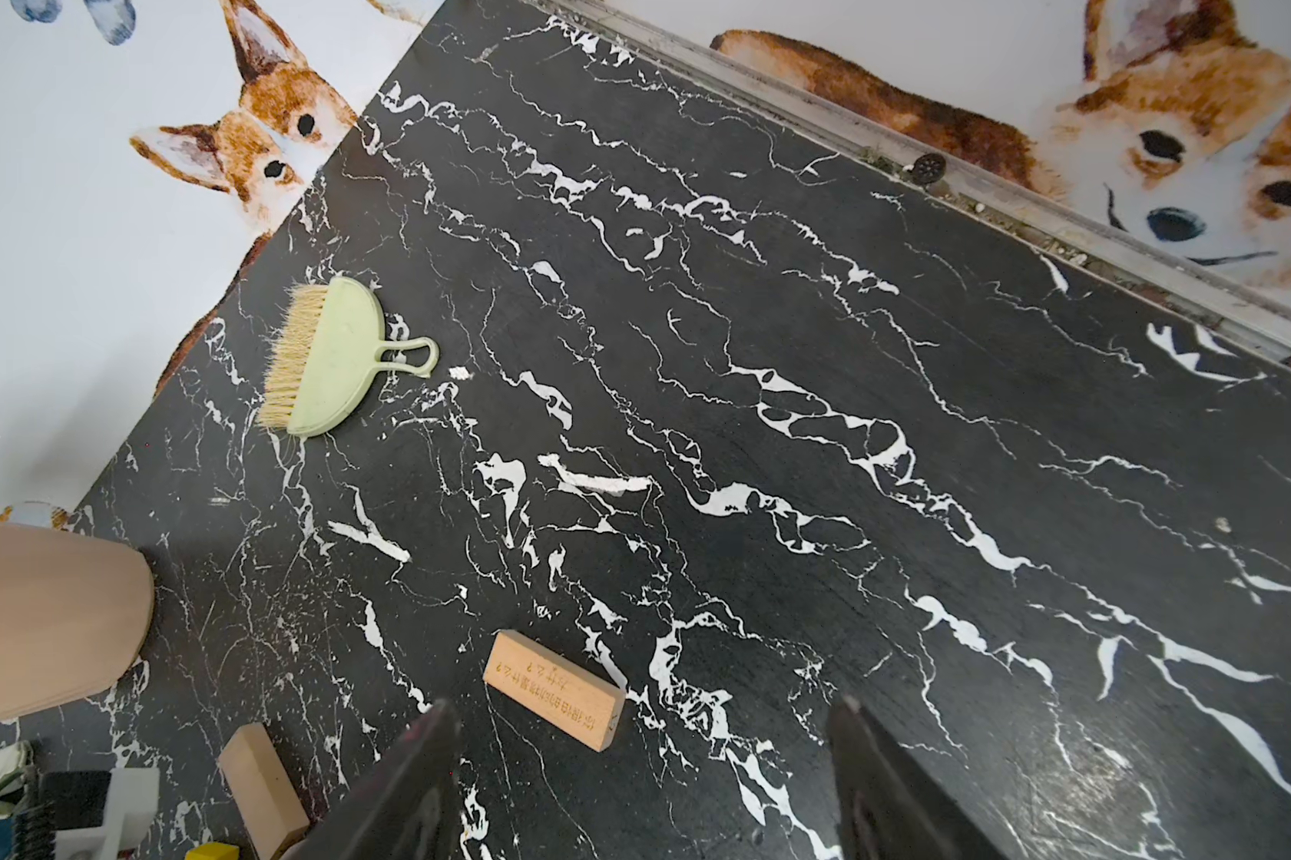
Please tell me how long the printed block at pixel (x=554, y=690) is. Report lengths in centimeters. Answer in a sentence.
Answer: Measured along its longest side, the printed block at pixel (x=554, y=690) is about 7.8 centimeters.
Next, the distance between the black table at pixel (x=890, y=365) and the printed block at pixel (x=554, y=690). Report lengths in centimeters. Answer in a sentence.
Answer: Going straight from the black table at pixel (x=890, y=365) to the printed block at pixel (x=554, y=690) covers 22.5 centimeters.
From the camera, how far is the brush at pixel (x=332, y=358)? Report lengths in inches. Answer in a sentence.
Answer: The brush at pixel (x=332, y=358) sits 15.3 inches from the camera.
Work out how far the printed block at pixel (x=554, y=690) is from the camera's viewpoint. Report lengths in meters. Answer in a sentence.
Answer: The depth of the printed block at pixel (x=554, y=690) is 0.261 meters.
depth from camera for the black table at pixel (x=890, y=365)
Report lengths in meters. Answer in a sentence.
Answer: The black table at pixel (x=890, y=365) lies at roughly 0.251 meters from the camera.
